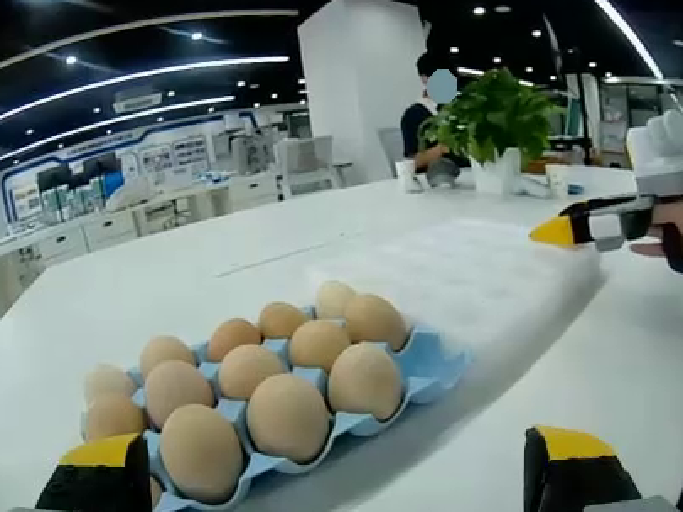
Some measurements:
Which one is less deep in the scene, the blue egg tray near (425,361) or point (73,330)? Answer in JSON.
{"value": "blue egg tray near (425,361)"}
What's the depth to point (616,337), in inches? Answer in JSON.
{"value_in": 8.8}
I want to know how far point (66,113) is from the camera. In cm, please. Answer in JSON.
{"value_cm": 439.2}
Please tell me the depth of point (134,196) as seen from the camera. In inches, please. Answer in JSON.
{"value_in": 98.1}
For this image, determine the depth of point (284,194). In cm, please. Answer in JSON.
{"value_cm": 288.8}
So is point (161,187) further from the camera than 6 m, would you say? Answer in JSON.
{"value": false}
